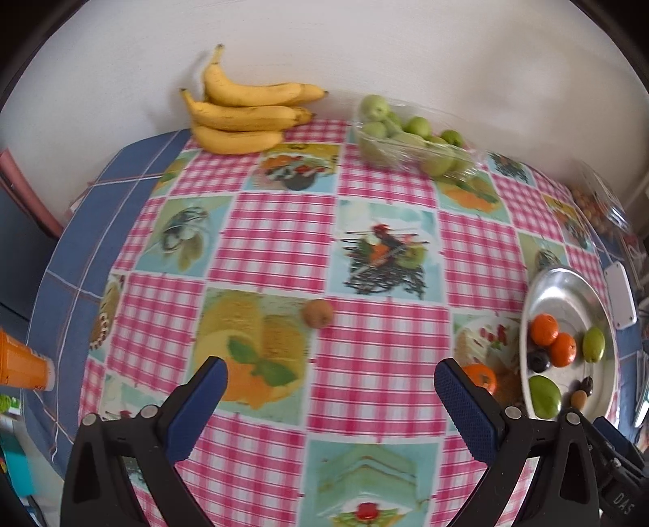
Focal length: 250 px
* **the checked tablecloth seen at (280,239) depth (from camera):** 25.8 cm
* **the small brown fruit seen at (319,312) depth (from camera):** 20.2 cm
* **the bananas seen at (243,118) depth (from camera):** 27.9 cm
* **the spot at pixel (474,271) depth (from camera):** 24.2 cm
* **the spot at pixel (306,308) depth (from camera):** 20.6 cm
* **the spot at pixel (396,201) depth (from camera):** 27.7 cm
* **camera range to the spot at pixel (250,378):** 20.0 cm
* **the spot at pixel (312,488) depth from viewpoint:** 15.7 cm
